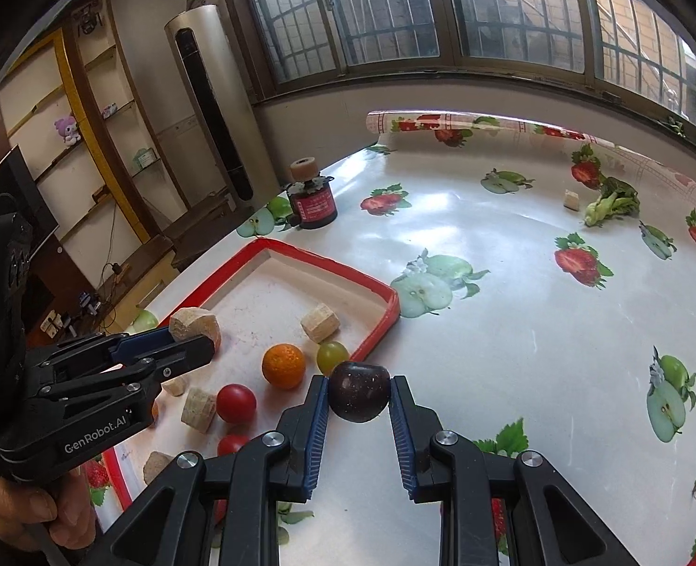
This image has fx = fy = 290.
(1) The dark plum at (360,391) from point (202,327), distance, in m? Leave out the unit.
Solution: 0.11
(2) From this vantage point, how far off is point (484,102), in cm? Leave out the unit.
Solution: 94
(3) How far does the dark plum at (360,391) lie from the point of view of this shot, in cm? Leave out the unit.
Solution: 11
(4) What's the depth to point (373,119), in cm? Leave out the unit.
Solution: 47
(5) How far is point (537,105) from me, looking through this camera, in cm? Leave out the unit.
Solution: 79
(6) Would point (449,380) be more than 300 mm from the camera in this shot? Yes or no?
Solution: No.
